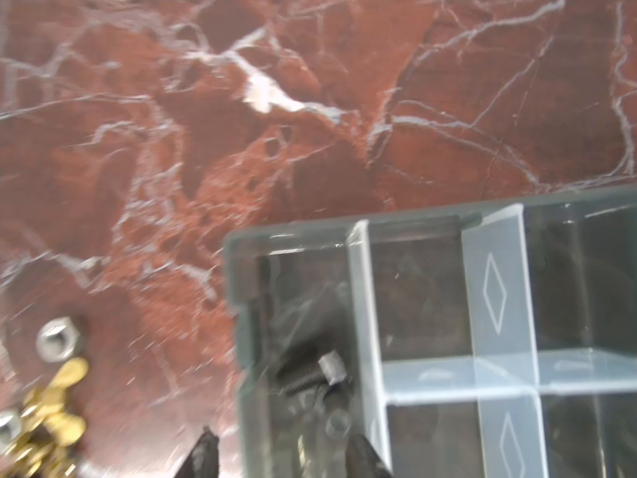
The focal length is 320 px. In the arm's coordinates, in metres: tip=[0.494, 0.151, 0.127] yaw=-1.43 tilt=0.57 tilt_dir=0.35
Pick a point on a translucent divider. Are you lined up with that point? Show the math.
Translucent divider: pixel (377, 413)
Where the gripper would land: (297, 371)
Offset right in the picture ≈ 0.037 m
Offset up in the picture ≈ -0.006 m
Picture right, in the arm's axes = (cos(yaw), sin(yaw)) = (cos(-1.43), sin(-1.43)) = (0.140, -0.990)
Picture up, in the arm's axes = (-sin(yaw), cos(yaw)) = (0.990, 0.140)
Move = offset right × picture right + offset up × picture up = 0.037 × (0.140, -0.990) + (-0.006) × (0.990, 0.140) = (-0.001, -0.037) m
Goal = tip + move = (0.494, 0.151) + (-0.001, -0.037) = (0.493, 0.114) m
Length of the move = √((-0.001)² + (-0.037)²) = 0.037 m
Lined up (within 0.02 m)? 0.037 ≥ 0.02, so no
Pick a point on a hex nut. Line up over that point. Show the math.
Hex nut: pixel (59, 342)
Where the gripper would land: (297, 371)
Offset right in the picture ≈ -0.157 m
Offset up in the picture ≈ 0.013 m
Picture right, in the arm's axes = (cos(yaw), sin(yaw)) = (cos(-1.43), sin(-1.43)) = (0.140, -0.990)
Picture up, in the arm's axes = (-sin(yaw), cos(yaw)) = (0.990, 0.140)
Move = offset right × picture right + offset up × picture up = -0.157 × (0.140, -0.990) + 0.013 × (0.990, 0.140) = (-0.009, 0.157) m
Goal = tip + move = (0.494, 0.151) + (-0.009, 0.157) = (0.485, 0.308) m
Length of the move = √((-0.009)² + 0.157²) = 0.157 m
Already lined up (within 0.02 m)? 0.157 ≥ 0.02, so no
